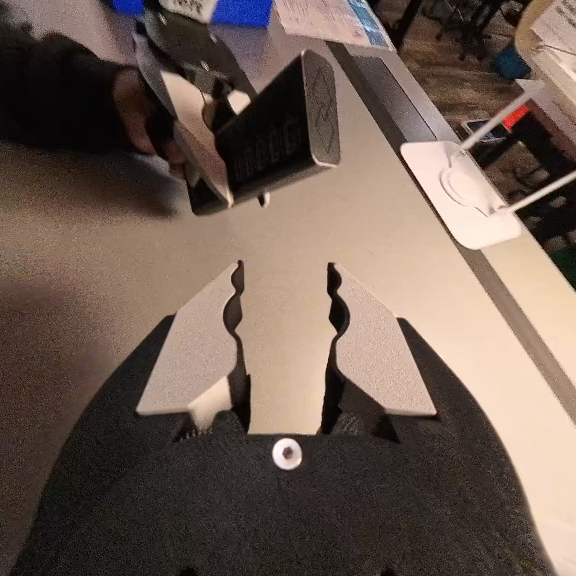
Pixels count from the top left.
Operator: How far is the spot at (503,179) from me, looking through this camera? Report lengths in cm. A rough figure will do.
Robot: 215 cm.
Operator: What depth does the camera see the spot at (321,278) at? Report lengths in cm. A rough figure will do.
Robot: 30 cm.
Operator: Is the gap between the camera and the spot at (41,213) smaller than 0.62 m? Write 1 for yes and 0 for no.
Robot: 1
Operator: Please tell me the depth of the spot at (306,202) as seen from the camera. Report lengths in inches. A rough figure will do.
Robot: 14 in.
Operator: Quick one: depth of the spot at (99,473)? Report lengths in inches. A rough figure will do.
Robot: 2 in.
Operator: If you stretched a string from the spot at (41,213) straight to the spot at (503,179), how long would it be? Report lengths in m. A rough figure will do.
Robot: 3.02 m.
